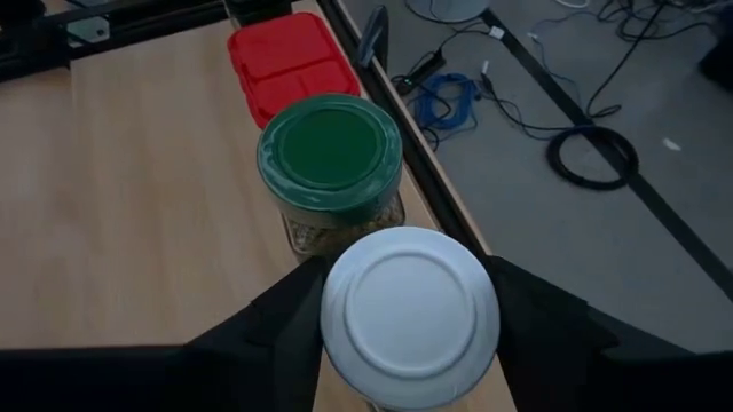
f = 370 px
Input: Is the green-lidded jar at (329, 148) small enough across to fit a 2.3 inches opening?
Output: yes
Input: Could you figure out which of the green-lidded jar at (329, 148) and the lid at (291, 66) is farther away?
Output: lid
